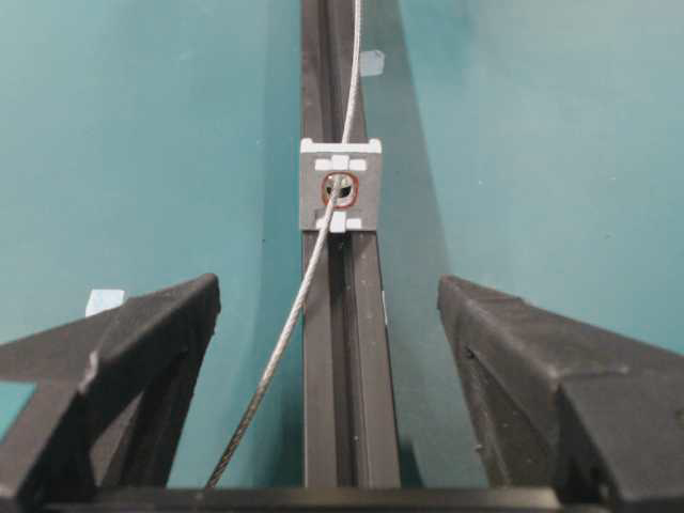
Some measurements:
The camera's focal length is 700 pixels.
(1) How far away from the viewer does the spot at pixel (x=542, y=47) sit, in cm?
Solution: 27.6
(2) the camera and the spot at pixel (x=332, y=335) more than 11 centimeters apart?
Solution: yep
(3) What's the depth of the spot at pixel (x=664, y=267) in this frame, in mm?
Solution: 209
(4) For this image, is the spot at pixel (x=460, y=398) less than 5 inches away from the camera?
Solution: nope
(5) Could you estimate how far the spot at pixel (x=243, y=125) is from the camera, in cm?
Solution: 24.0
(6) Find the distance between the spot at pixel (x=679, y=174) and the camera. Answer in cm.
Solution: 23.4
